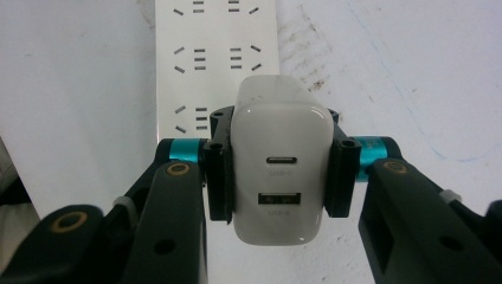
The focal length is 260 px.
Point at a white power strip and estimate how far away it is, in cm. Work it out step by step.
Position in the image: (216, 56)
Endpoints: (156, 70), (278, 68)
Apparent span = √((278 − 156)² + (70 − 68)²) = 122 px
Physical span ≈ 8.5 cm
Distance = focal length × physical span ÷ apparent span = 260 × 8.5 ÷ 122 = 18.1 cm
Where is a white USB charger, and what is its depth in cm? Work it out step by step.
Position in the image: (278, 172)
Endpoints: (233, 160), (328, 160)
Apparent span = 328 − 233 = 95 px
Physical span ≈ 3.1 cm
Distance = focal length × physical span ÷ apparent span = 260 × 3.1 ÷ 95 = 8.5 cm
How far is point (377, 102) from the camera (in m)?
0.215
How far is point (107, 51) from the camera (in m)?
0.208
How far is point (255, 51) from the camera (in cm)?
18.3
